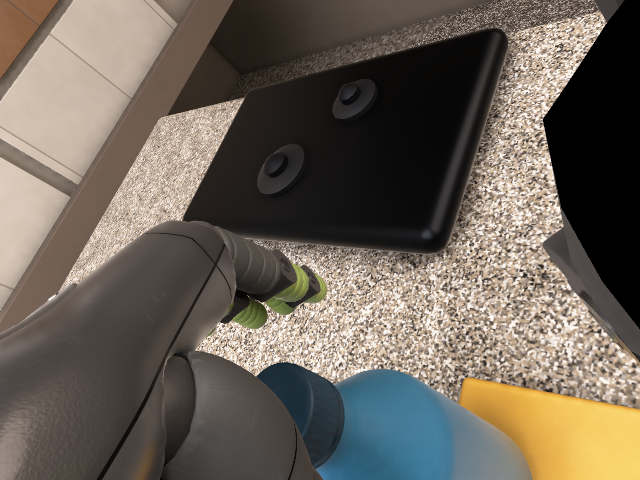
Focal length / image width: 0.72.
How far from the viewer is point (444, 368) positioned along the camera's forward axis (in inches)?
13.81

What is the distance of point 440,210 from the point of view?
0.386 m

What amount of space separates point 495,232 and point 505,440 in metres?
0.172

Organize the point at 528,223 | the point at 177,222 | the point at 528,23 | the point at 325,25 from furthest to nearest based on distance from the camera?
the point at 325,25 → the point at 528,23 → the point at 528,223 → the point at 177,222

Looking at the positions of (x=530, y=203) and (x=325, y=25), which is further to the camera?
(x=325, y=25)

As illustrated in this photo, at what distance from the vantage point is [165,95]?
44.09 inches

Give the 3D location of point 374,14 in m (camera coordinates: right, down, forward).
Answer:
(0.236, -0.976, 2.002)

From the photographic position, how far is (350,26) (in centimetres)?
211.3

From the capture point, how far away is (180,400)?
91mm

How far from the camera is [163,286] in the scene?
104 mm

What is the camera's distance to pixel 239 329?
1.668 feet

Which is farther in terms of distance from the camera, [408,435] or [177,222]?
[408,435]

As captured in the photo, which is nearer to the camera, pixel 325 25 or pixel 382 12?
pixel 382 12

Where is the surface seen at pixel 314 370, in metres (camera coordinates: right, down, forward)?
(-0.005, 0.119, 0.422)

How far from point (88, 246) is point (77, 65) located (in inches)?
16.44

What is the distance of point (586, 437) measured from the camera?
0.270 m

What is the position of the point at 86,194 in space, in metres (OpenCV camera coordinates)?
(-0.504, -0.098, 0.999)

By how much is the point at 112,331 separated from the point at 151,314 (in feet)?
0.034

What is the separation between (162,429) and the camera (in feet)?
0.273

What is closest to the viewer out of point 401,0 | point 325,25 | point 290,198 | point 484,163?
point 484,163

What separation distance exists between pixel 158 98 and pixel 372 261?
87.2cm

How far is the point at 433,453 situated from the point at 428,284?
22.2 cm

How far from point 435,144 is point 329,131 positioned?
5.80 inches
